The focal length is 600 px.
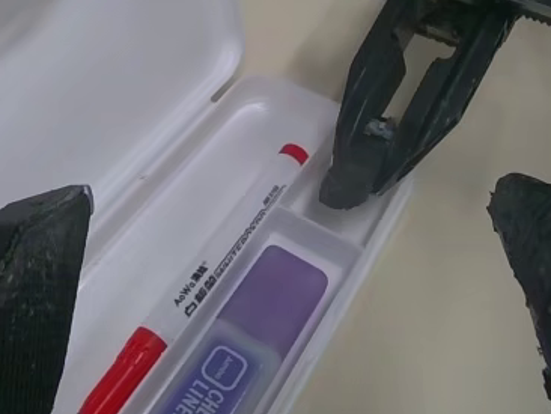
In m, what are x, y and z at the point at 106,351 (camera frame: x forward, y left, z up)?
(0.199, 0.056, -0.048)

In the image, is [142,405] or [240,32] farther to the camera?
[240,32]

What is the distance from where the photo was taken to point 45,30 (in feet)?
0.599

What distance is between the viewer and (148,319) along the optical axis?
0.206 metres

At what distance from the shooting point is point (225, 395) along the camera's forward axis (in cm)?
19.3

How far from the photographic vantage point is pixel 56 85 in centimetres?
19.6

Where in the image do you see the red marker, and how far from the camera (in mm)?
(208, 292), 212 mm

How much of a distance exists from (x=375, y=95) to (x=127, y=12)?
96mm

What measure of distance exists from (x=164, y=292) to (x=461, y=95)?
0.122 m

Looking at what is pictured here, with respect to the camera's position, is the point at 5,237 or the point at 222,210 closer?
the point at 5,237

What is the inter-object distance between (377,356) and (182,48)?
0.147 m

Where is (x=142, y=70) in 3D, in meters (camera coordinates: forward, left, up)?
(0.233, 0.054, 0.055)

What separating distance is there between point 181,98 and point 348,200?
0.093 metres

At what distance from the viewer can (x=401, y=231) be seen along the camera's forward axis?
0.235m

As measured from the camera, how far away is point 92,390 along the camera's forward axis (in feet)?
0.623

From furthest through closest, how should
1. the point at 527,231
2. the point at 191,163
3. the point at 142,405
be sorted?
the point at 191,163, the point at 142,405, the point at 527,231

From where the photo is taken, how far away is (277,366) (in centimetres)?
20.0

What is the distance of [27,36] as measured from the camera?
0.178 meters
